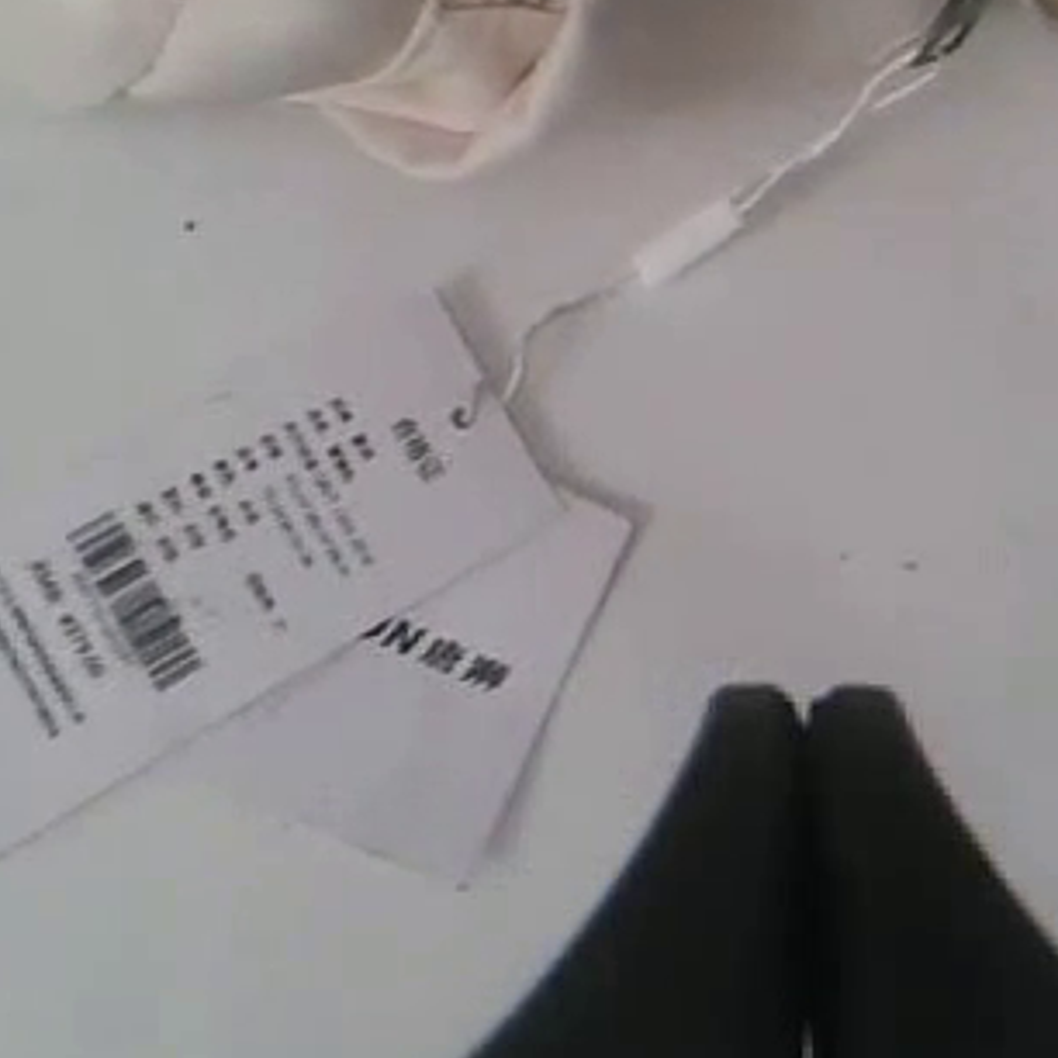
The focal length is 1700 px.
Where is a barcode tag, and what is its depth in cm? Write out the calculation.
Pixel: (337, 485)
Edges: (121, 450), (265, 690)
Size in pixels = √((265 − 121)² + (690 − 450)²) = 280 px
True size ≈ 4.7 cm
Depth = focal length × true size ÷ size in pixels = 1700 × 4.7 ÷ 280 = 28.5 cm
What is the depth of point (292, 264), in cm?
30.0
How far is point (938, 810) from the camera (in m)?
0.10
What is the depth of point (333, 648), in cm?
28.4
